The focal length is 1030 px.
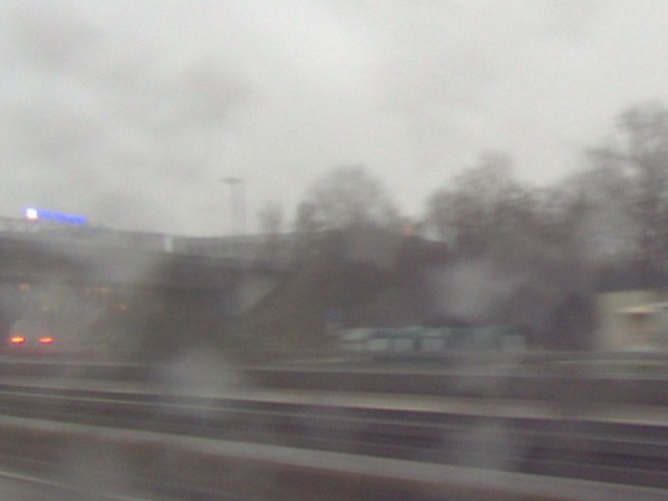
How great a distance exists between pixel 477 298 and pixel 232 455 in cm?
3411

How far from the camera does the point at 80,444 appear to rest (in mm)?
14938

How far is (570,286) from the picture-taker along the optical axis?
1818 inches

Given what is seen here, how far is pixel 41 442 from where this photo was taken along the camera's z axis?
1560 centimetres

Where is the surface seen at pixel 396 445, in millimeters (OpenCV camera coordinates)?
(533, 1590, 8669)

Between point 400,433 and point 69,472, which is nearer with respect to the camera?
point 400,433

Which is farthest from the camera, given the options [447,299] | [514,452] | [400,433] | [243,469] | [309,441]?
[447,299]

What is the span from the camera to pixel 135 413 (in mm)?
12360

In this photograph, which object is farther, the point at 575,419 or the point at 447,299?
the point at 447,299

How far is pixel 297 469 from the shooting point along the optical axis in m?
11.2

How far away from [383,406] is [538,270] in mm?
36463

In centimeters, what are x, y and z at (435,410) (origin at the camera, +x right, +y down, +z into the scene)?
(94, 142, 941)

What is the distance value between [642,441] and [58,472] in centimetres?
803

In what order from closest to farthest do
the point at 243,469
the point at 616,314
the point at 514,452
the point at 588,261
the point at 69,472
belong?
the point at 514,452 < the point at 243,469 < the point at 69,472 < the point at 616,314 < the point at 588,261

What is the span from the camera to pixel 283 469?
11320 millimetres

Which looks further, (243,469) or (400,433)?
(243,469)

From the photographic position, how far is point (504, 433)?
7.81m

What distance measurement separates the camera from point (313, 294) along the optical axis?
6650cm

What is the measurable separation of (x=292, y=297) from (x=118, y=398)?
171ft

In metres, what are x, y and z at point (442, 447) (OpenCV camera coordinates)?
(0.88, 1.54, 8.27)

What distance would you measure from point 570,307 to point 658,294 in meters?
5.22

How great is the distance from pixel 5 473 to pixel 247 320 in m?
52.6

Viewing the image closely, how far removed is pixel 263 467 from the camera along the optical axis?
11.4 m
